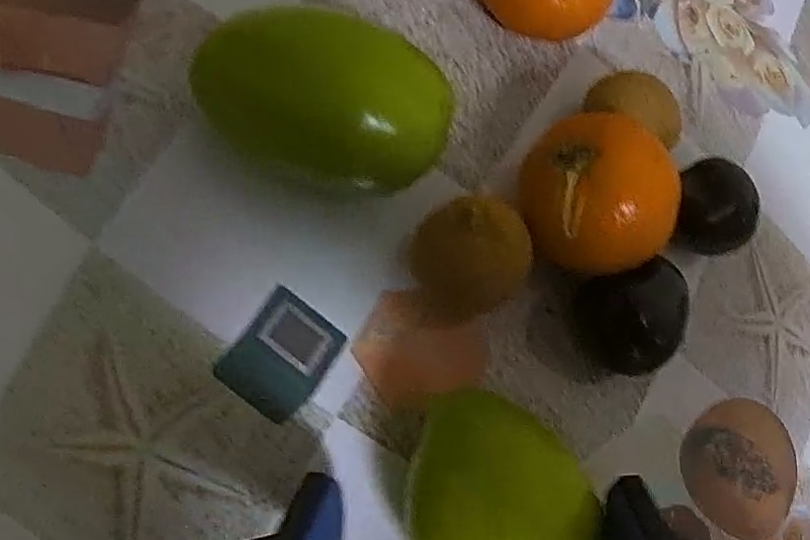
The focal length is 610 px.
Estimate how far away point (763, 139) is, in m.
0.183
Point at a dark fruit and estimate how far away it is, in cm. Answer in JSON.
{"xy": [630, 318], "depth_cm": 13.4}
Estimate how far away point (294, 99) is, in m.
0.104
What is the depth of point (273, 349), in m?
0.125
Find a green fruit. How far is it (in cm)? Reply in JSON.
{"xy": [321, 95], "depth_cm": 10.4}
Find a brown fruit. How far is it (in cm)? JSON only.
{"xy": [635, 95], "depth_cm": 14.1}
